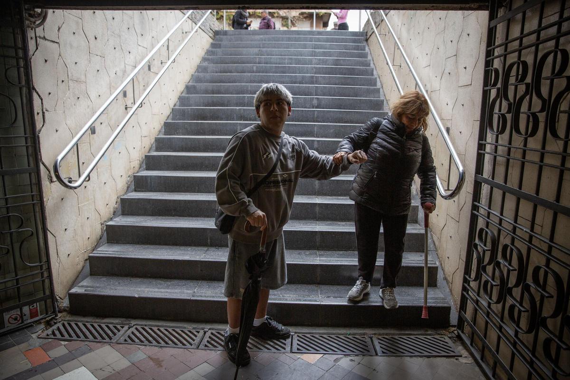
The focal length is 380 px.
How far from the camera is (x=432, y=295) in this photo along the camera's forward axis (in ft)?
8.92

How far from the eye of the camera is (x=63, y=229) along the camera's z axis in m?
2.78

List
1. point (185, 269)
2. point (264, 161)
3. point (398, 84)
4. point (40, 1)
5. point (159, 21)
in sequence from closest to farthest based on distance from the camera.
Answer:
point (264, 161) < point (40, 1) < point (185, 269) < point (398, 84) < point (159, 21)

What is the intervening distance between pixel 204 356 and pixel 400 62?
3.63 metres

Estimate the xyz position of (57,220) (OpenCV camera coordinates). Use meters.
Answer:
(-1.63, 0.22, 2.72)

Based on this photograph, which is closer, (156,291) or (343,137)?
(156,291)

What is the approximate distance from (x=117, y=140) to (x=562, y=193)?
3.33 meters

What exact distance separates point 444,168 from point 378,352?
1.49 m

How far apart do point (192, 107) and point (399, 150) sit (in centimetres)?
317

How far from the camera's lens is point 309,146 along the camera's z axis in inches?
156

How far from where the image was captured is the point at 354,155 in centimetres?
208

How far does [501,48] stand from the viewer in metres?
2.18

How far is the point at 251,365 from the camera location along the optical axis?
2207 millimetres

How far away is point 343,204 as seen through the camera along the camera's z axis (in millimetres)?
3326

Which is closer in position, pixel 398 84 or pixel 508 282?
pixel 508 282

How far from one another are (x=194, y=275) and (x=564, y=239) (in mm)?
2327

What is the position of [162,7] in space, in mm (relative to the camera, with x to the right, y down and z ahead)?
(-742, -1105, 2307)

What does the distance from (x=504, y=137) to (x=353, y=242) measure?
54.4 inches

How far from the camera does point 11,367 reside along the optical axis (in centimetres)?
216

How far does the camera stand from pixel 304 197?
3.56 meters

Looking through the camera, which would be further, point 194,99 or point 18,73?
point 194,99

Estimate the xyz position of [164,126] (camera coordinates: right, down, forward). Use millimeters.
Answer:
(-1398, -736, 4414)

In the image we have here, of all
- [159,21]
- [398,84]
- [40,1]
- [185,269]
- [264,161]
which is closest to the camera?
[264,161]
